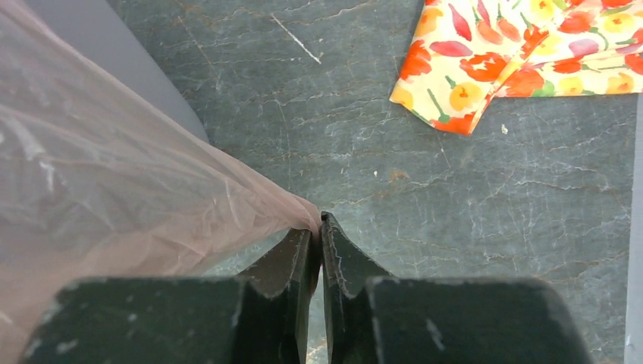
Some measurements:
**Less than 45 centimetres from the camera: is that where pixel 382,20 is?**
Yes.

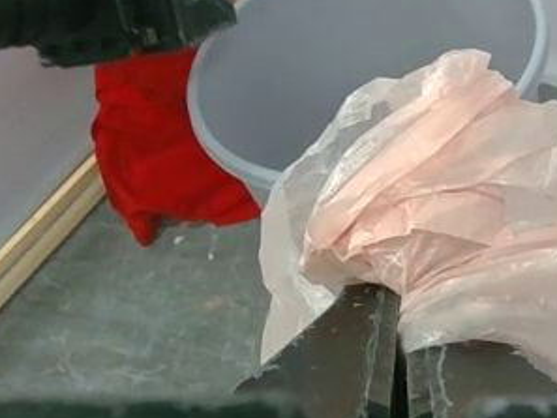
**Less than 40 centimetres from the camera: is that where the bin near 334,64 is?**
No.

